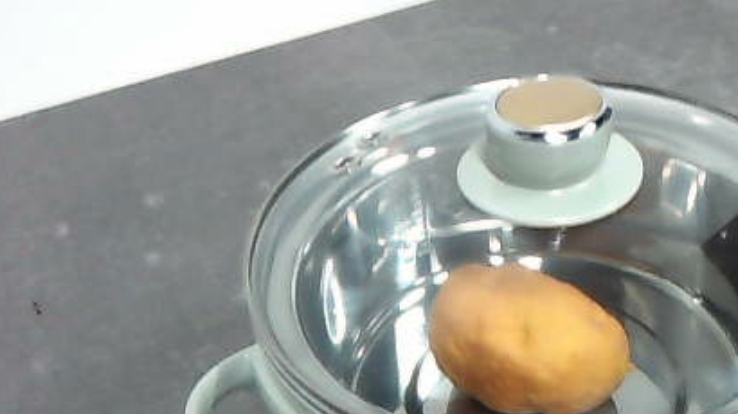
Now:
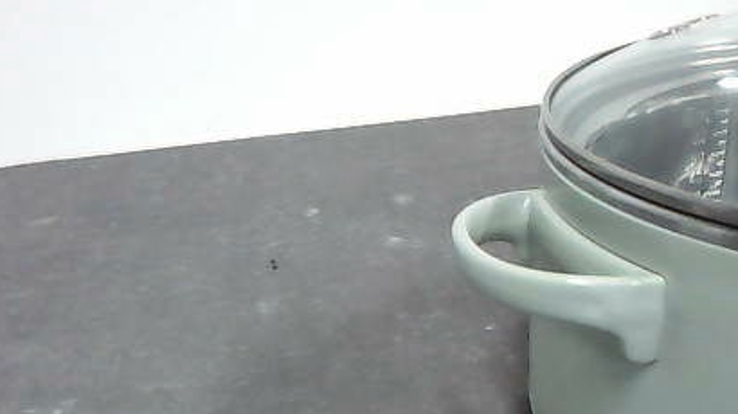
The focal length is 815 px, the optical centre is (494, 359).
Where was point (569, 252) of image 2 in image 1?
out of view
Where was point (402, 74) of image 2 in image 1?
[124, 34]
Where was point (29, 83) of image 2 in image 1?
out of view
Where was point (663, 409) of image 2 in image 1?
out of view
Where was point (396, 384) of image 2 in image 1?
out of view
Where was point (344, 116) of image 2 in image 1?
[72, 86]
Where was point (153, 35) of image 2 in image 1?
out of view
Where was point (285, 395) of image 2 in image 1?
out of view
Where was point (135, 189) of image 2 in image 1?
out of view
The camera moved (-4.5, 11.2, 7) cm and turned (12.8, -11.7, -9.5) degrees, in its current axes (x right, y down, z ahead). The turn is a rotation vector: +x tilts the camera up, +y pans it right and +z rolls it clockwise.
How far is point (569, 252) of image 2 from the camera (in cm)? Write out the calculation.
Match in image 1: out of view, so can't triangulate
Estimated depth ~ 22.8 cm
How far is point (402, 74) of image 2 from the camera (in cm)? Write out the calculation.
Match in image 1: (124, 34)
Lens distortion: small
With the camera's turn undone = (124, 34) rotated by (-12.8, 11.7, 9.5) degrees = (363, 207)
Parallax in y = 207 - 74 = 133 px
Pixels from centre = 207 - 359 = -152 px
Depth = (focal length * move down - pixels from centre * move ahead) / parallax = (815 * 11.2 - (-152) * 7) / 133 = (9128 - (-1064)) / 133 = 10192 / 133 = 76.6 cm
